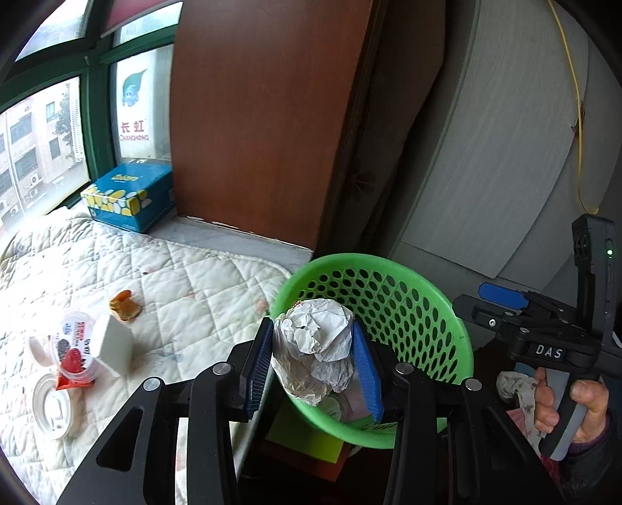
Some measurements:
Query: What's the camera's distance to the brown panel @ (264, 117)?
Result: 28.8 centimeters
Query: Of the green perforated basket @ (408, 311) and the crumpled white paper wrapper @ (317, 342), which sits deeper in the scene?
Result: The green perforated basket
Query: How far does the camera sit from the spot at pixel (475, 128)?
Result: 37.4 centimeters
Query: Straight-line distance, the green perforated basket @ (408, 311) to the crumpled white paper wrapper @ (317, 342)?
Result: 31.3 centimeters
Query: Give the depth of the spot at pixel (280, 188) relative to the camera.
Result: 36.2 centimeters
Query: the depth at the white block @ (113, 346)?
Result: 18.5 centimeters
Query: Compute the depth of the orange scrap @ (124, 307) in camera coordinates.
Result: 25.6 centimeters
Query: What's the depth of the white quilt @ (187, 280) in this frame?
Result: 33.0 centimeters
